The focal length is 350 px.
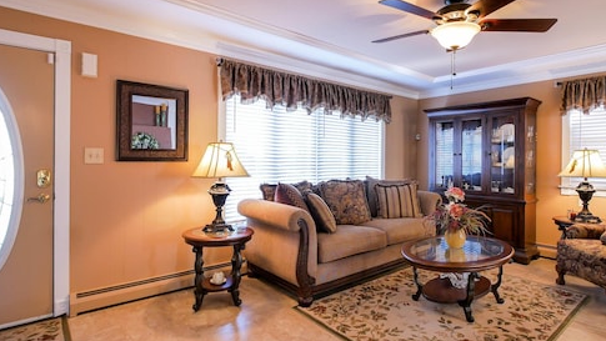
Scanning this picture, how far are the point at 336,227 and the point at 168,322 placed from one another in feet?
5.36

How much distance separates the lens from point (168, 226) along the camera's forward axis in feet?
11.2

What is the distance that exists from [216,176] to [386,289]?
187cm

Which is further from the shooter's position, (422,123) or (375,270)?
(422,123)

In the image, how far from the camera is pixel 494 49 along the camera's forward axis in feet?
12.0

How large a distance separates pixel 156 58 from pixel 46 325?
2.29 m

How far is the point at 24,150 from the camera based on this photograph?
277 centimetres

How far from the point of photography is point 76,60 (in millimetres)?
2927

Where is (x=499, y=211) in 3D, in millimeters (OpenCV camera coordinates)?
(2514, 526, 4364)

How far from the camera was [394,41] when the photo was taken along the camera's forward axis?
11.4ft

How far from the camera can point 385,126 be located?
211 inches

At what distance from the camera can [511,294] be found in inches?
122

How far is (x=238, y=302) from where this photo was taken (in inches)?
120

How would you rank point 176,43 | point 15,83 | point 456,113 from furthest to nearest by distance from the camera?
1. point 456,113
2. point 176,43
3. point 15,83

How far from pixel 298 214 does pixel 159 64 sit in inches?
73.9

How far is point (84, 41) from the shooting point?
2961 millimetres

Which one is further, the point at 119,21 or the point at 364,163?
the point at 364,163

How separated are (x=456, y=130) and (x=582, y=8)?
234 centimetres

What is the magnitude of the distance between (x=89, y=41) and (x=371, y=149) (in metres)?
3.66

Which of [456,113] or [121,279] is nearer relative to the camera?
[121,279]

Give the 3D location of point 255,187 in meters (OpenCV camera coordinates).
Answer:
(-0.52, 0.19, 4.04)

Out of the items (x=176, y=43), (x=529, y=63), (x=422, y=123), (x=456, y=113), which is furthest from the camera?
(x=422, y=123)

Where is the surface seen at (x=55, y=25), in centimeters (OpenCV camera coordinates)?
(-191, -113, 286)
